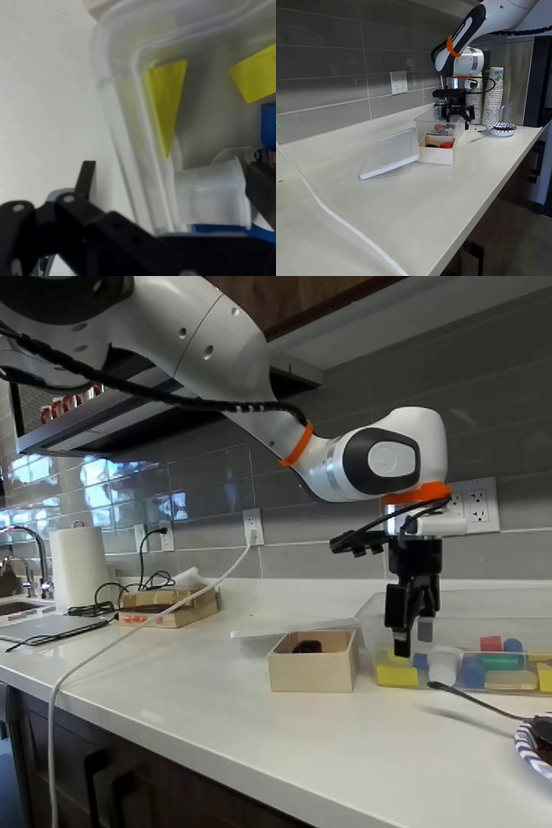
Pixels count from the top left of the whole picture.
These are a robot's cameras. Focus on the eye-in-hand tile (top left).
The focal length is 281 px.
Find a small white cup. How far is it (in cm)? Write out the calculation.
Location: (208, 197)
Edge pixels: (207, 166), (216, 224)
Apparent size = sqrt((216 - 207)^2 + (224 - 166)^2) = 59 px
Actual size: about 4.2 cm
Depth = focal length * actual size / apparent size = 281 * 4.2 / 59 = 20.0 cm
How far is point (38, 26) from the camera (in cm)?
20.2
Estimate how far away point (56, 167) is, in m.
0.233
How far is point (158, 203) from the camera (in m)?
0.235
